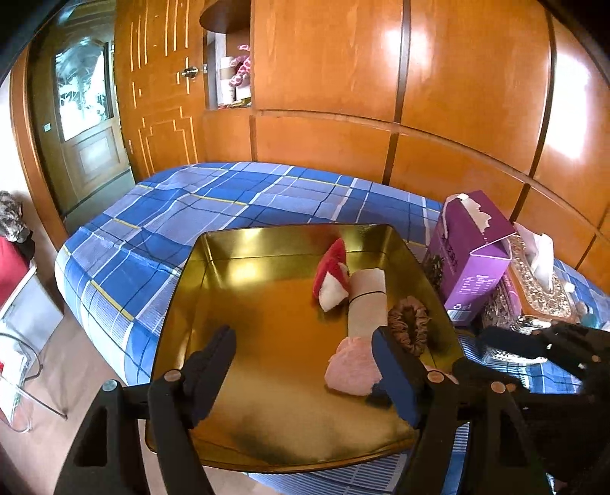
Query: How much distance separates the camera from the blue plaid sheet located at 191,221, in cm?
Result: Around 41.4 centimeters
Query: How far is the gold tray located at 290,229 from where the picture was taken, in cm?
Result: Around 31.7 centimeters
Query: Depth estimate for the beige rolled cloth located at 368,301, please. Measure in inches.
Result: Around 9.8 inches
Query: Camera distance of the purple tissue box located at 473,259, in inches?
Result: Around 7.0 inches
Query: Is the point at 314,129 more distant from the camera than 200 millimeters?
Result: Yes
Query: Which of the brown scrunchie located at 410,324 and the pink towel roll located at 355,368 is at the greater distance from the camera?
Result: The brown scrunchie
